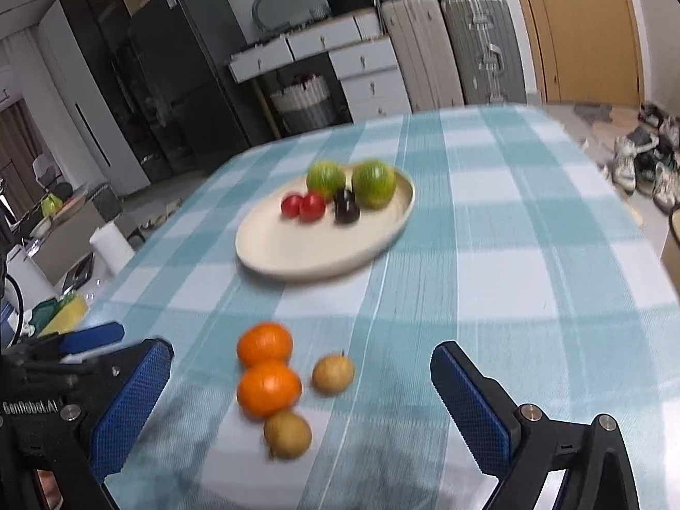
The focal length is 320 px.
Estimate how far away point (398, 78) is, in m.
1.549
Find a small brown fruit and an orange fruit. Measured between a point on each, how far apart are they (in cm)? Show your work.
Small brown fruit: at (332, 375), depth ≈ 19.9 cm
Orange fruit: at (269, 388), depth ≈ 18.8 cm
Offset across the image ≈ 4.1 cm
Depth offset = 19.9 - 18.8 = 1.1 cm
Straight-line distance = sqrt(offset across the image^2 + depth offset^2) = sqrt(4.1^2 + 1.1^2) = 4.2 cm
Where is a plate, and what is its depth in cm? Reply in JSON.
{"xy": [284, 249], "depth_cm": 37.2}
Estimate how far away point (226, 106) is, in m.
2.012
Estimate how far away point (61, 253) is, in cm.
104.4
